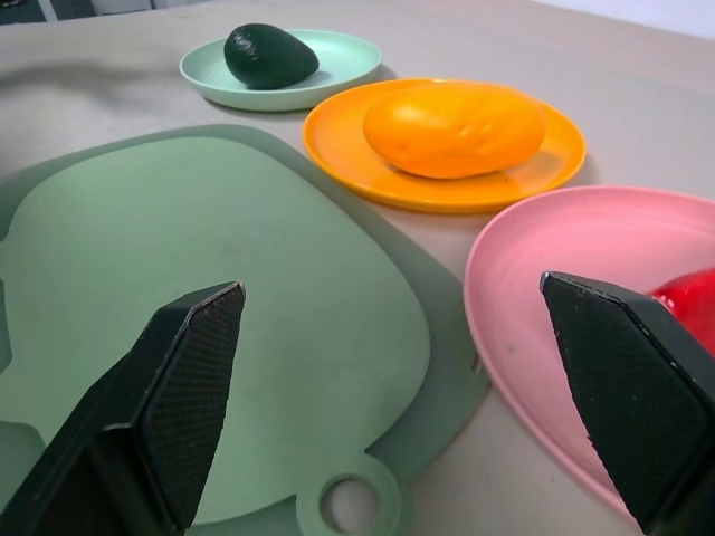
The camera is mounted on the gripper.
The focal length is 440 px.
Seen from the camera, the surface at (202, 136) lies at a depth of 34.5 cm.
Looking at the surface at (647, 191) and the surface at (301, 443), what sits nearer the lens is the surface at (301, 443).
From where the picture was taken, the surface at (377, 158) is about 30.4 cm away.
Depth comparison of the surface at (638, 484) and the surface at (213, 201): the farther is the surface at (213, 201).
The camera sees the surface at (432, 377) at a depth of 18.0 cm.
